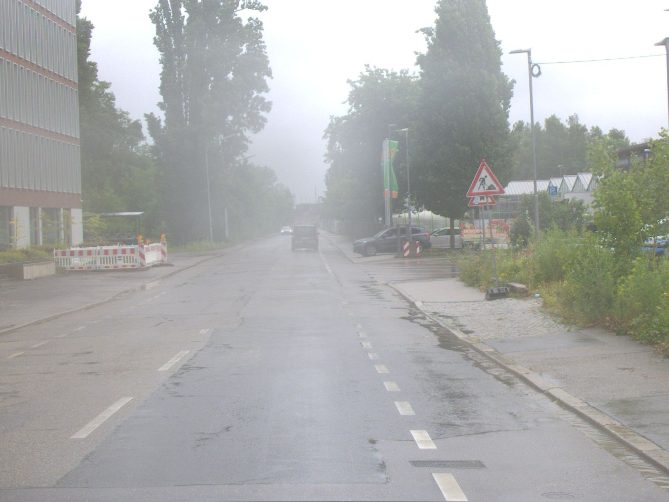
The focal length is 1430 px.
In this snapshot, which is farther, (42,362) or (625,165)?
(625,165)

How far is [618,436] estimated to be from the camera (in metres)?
11.2

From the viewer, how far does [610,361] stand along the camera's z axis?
56.0 feet

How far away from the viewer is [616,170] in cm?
2322

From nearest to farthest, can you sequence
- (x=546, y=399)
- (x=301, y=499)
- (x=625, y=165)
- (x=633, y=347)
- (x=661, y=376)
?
(x=301, y=499)
(x=546, y=399)
(x=661, y=376)
(x=633, y=347)
(x=625, y=165)

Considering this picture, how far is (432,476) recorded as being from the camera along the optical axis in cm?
947

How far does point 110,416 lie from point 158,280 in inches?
2047

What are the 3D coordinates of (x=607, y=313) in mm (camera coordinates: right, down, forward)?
(4096, 928, 21485)

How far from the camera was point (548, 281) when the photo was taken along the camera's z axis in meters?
31.7

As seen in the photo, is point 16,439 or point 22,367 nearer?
point 16,439

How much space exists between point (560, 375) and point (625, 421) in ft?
13.4

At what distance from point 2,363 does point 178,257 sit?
2003 inches

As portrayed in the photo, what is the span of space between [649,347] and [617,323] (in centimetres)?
286

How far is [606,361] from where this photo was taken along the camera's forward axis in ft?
55.9

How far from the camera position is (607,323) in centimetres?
2146

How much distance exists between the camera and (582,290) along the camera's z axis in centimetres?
2583

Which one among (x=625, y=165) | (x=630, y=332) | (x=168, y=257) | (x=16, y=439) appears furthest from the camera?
(x=168, y=257)

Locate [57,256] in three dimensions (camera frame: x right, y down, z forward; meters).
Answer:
(-12.93, 0.26, 66.97)

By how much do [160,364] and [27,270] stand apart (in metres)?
39.5

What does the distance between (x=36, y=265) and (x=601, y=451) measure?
47781 mm

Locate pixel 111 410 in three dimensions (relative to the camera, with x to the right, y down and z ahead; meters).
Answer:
(-2.10, 1.49, 13.46)

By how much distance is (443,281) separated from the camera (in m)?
42.9

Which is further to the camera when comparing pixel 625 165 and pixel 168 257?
pixel 168 257
